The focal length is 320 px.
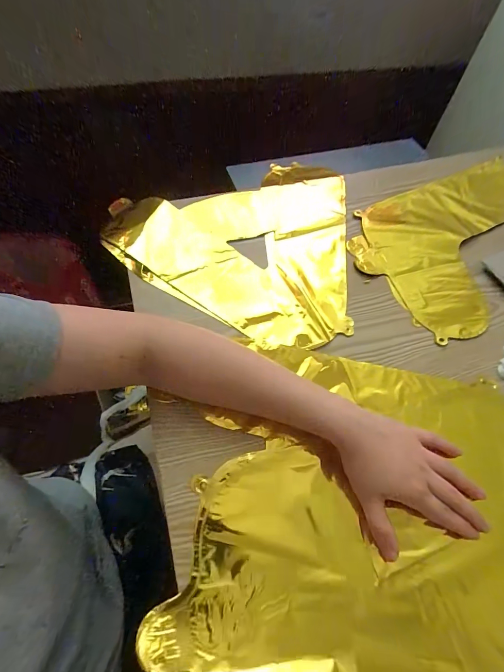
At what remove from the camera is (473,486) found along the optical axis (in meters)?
0.31

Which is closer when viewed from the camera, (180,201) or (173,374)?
(173,374)

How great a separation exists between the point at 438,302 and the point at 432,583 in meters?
0.32

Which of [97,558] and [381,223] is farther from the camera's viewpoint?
[381,223]

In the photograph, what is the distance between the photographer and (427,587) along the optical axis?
0.27m

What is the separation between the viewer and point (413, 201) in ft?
1.73

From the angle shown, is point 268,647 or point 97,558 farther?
point 97,558

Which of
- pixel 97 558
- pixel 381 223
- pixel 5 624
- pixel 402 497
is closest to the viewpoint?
pixel 5 624

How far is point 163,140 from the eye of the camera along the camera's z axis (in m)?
0.38

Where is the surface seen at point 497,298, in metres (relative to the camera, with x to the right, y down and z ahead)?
(0.341, -0.053, 0.441)

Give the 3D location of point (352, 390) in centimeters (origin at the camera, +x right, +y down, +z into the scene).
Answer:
(11.3, 6.1, 35.5)

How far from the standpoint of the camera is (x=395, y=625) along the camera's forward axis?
0.832ft

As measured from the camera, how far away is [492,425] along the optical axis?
1.131ft

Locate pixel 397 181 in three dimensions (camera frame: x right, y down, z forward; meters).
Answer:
(0.256, -0.272, 0.559)

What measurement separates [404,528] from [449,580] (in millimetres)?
49

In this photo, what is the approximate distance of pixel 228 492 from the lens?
29.6 cm

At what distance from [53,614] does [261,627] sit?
0.17 m

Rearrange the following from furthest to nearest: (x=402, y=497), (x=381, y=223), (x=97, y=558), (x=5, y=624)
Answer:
1. (x=381, y=223)
2. (x=97, y=558)
3. (x=402, y=497)
4. (x=5, y=624)

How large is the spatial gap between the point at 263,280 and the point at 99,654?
0.44 m

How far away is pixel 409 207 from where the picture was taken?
51.5 centimetres

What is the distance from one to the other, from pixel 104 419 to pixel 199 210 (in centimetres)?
54.2

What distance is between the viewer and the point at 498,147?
600 millimetres

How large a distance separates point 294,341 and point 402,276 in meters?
0.20
